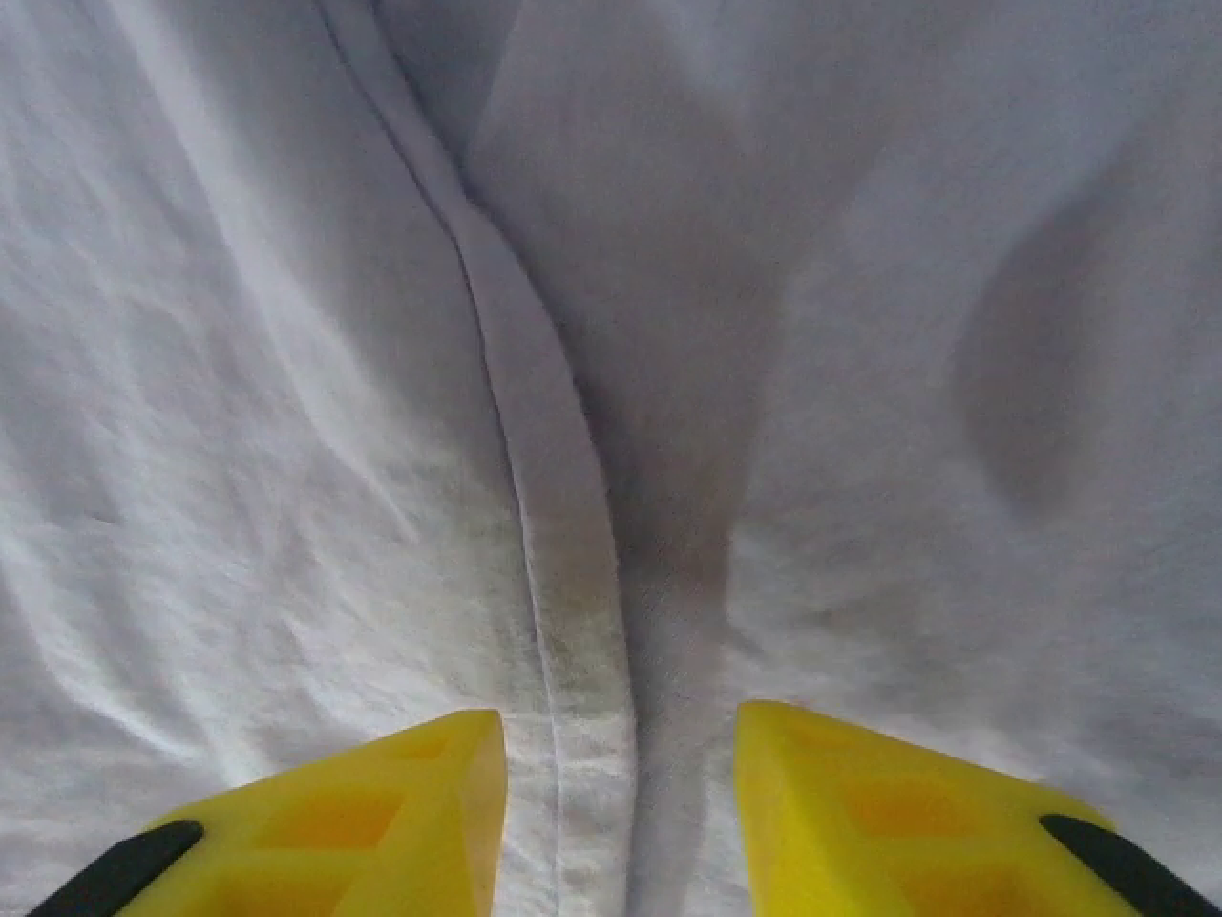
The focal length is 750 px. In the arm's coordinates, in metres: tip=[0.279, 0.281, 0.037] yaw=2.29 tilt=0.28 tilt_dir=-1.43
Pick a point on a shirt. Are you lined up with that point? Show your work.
Shirt: pixel (860, 287)
Going straight down, the gripper lands at: (654, 651)
Offset right in the picture: about 0.026 m
Offset up in the picture: about 0.054 m
Picture right, in the arm's axes = (cos(yaw), sin(yaw)) = (cos(2.29), sin(2.29)) = (-0.659, 0.752)
Picture up, in the arm's axes = (-sin(yaw), cos(yaw)) = (-0.752, -0.659)
Move = offset right * picture right + offset up * picture up = 0.026 * (-0.659, 0.752) + 0.054 * (-0.752, -0.659) = (-0.058, -0.016) m
New position = tip + move = (0.279, 0.281) + (-0.058, -0.016) = (0.221, 0.265) m
Distance to move = sqrt((-0.058)^2 + (-0.016)^2) = 0.060 m
Lined up (within 0.02 m)? 0.060 >= 0.02, so no
